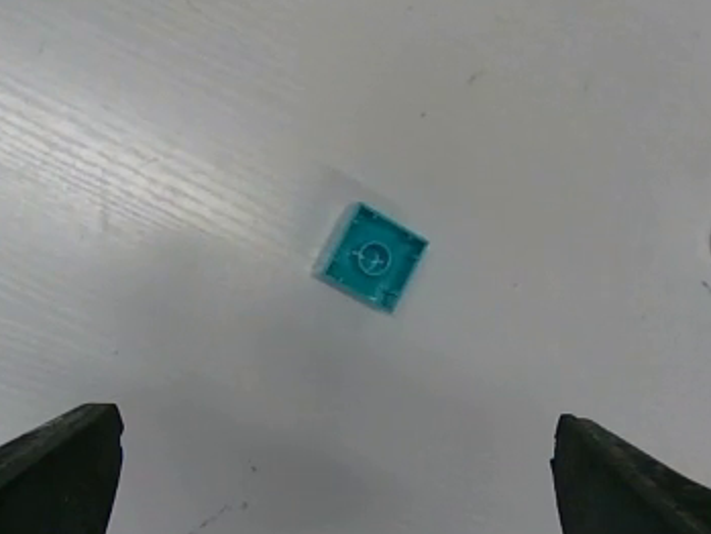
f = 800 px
- How far does the spot at (298, 433) lie from the point of view of this shot? Reply in plain English.
- The depth is 12.6 inches.
- For the log: distance between the spot at (290, 447) and the spot at (298, 433)? Reply in plain English.
- About 0.3 inches apart.
- Where along the depth axis is the spot at (300, 35), counting from the camera? Reply in plain English.
- Its depth is about 12.5 inches.
